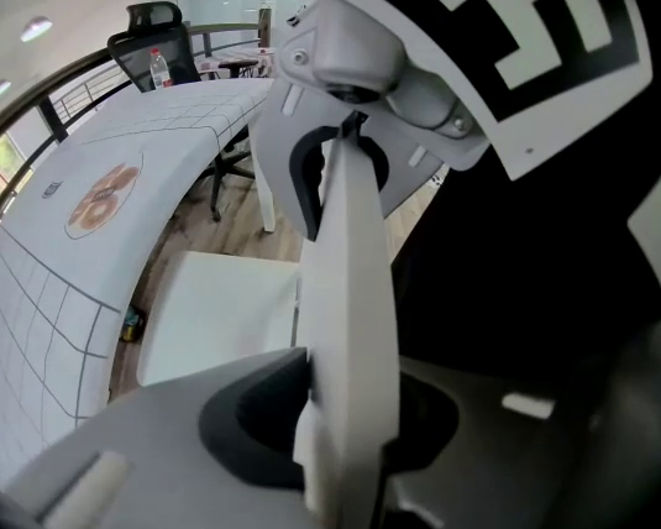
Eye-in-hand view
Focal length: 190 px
Q1. Work out how far the surface at <290, 143> is from the camera's viewpoint. Report lengths in inches.
A1. The camera is 3.2in from the surface at <290, 143>.

Q2. depth of the backrest at <347, 312>
Report lengths in inches.
A2. Its depth is about 2.9in.

Q3. Find the distance between the surface at <242, 230> and the camera. Report lengths in inches.
A3. Close to 38.8in.

Q4. Need depth of the surface at <281, 228> from the camera. Report lengths in inches.
A4. I'd estimate 40.8in.

Q5. Tell me if the surface at <309, 224> is farther away than the surface at <246, 119>. (Y/N)
A5. N

Q6. How far off is the surface at <256, 232> from whoever took this picture (inches)?
A6. 39.1in or so.

Q7. Find the distance between the surface at <309, 224> and the backrest at <347, 312>. Report lengths in inches.
A7. Estimated: 3.1in.

Q8. i need the depth for the surface at <204, 208>
Report lengths in inches.
A8. Estimated at 39.4in.

